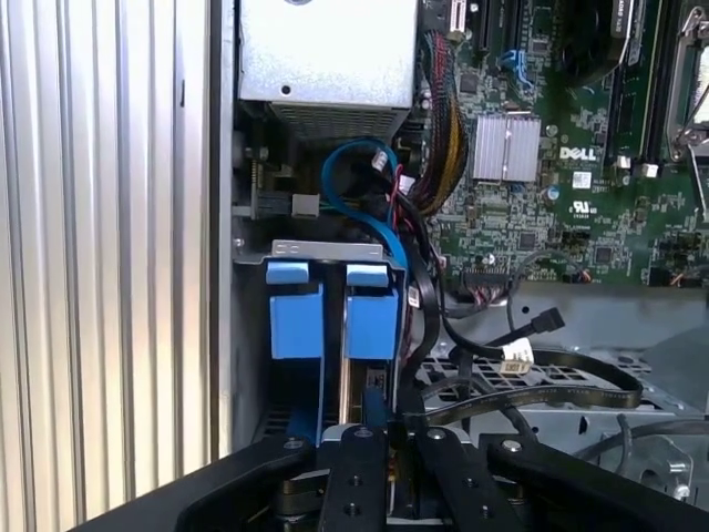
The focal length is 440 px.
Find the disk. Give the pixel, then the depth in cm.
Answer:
(371, 316), 17.8 cm

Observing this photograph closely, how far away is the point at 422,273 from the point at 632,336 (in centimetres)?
22.7

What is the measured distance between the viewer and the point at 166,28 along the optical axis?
30.8 cm

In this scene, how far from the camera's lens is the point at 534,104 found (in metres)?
0.299

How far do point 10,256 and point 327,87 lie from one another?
12.00 inches

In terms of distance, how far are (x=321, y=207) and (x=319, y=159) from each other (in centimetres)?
3.4

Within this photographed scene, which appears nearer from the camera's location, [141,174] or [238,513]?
[238,513]

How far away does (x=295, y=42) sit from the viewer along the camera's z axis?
15.4cm

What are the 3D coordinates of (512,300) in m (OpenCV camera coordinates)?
(0.109, 0.021, 0.303)

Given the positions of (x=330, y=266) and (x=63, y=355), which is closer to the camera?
(x=330, y=266)

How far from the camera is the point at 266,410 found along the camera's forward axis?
28.0 cm

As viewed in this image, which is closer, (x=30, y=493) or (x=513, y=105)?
(x=513, y=105)

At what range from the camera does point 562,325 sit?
28.9 cm

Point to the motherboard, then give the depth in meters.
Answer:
(575, 188), 0.308 meters

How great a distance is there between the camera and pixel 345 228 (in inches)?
9.13

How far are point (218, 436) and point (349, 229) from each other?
117mm

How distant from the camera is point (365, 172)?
0.241 meters

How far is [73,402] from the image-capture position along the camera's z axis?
1.119 feet

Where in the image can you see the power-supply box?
(327, 50)

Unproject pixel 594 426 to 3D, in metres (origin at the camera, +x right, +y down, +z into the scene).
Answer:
(0.137, 0.089, 0.248)
